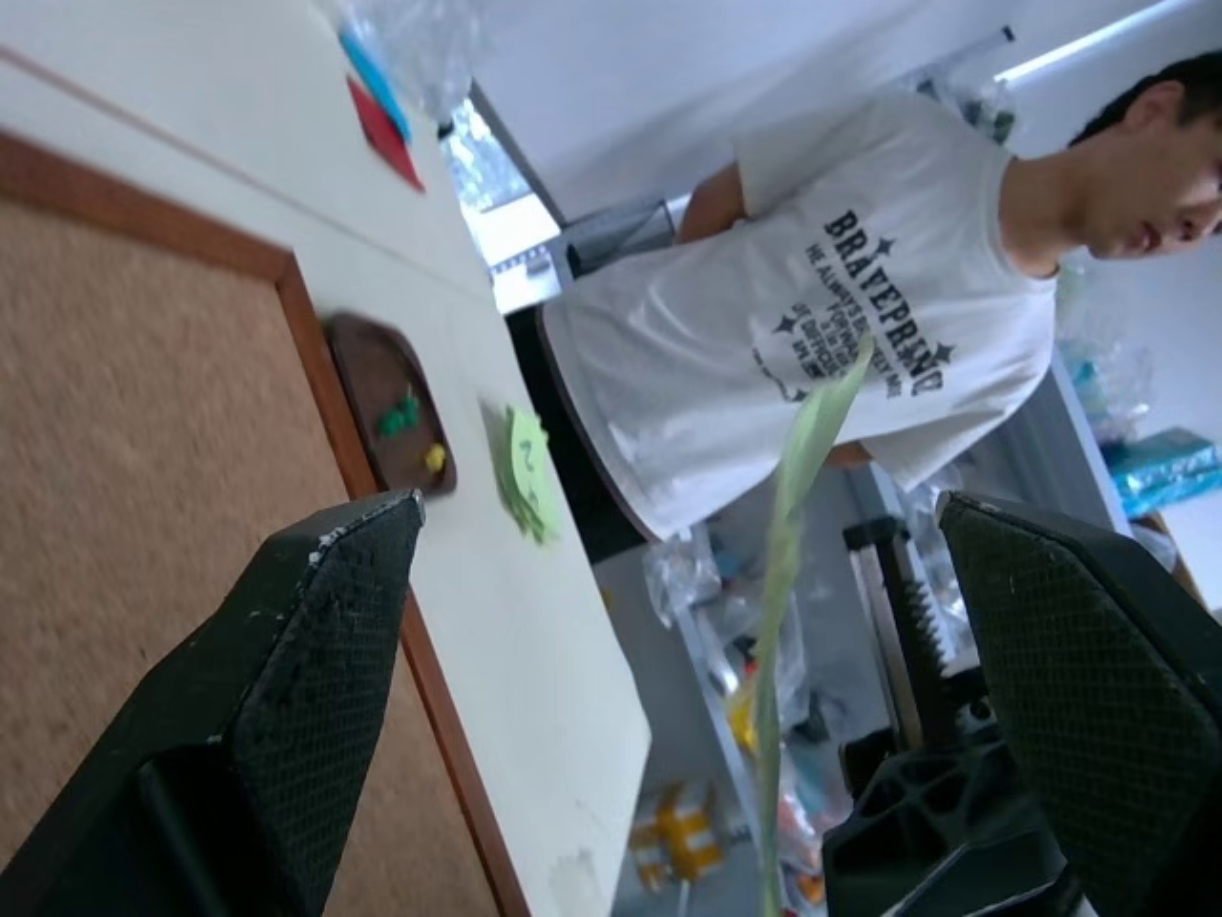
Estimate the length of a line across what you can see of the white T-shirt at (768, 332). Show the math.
Real size ≈ 52.1 cm
Edges: (573, 401), (1001, 250)
Apparent size = √((1001 - 573)² + (401 - 250)²) = 454 px
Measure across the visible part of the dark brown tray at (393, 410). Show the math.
Real size ≈ 8.5 cm
Edges: (360, 316), (424, 496)
Apparent size = √((424 - 360)² + (496 - 316)²) = 191 px
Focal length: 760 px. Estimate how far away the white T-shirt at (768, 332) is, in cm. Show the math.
Distance = focal length · real size / apparent size = 760 · 52.1 / 454 = 87.2 cm
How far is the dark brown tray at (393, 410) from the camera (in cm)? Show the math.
Distance = focal length · real size / apparent size = 760 · 8.5 / 191 = 33.8 cm
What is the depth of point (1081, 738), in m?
0.074
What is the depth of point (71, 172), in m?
0.188
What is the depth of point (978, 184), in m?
0.849
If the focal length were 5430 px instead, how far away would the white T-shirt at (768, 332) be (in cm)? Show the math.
Distance = focal length · real size / apparent size = 5430 · 52.1 / 454 = 623.1 cm
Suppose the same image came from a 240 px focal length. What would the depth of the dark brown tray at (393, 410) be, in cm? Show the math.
Distance = focal length · real size / apparent size = 240 · 8.5 / 191 = 10.7 cm
